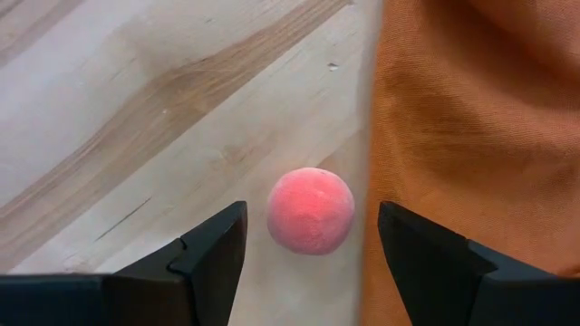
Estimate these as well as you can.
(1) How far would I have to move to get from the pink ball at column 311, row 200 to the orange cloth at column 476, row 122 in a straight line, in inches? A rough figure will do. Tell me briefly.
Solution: Around 3 inches, point to point.
